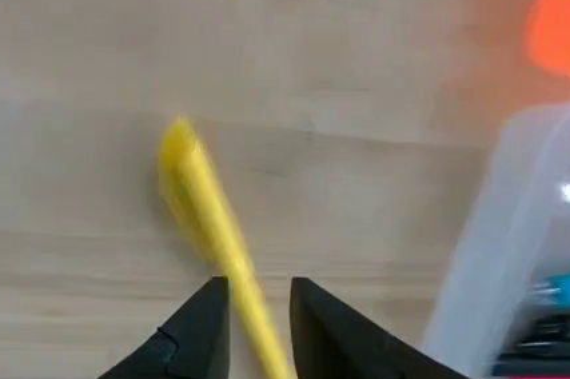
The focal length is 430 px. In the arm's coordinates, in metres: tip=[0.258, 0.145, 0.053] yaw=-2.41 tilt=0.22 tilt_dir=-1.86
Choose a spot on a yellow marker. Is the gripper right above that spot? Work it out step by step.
Yellow marker: at (191, 190)
Going straight down, the gripper lands at: (230, 248)
Gap right in the image: about -0.013 m
Gap up in the image: about 0.021 m
Image right, in the arm's axes = (cos(yaw), sin(yaw)) = (cos(-2.41), sin(-2.41)) = (-0.744, -0.668)
Image up, in the arm's axes = (-sin(yaw), cos(yaw)) = (0.668, -0.744)
Move = gap right * image right + gap up * image up = -0.013 * (-0.744, -0.668) + 0.021 * (0.668, -0.744) = (0.024, -0.007) m
New position = tip + move = (0.258, 0.145) + (0.024, -0.007) = (0.282, 0.138) m
Distance to move = sqrt(0.024^2 + (-0.007)^2) = 0.025 m
Lined up (within 0.02 m)? 0.025 >= 0.02, so no
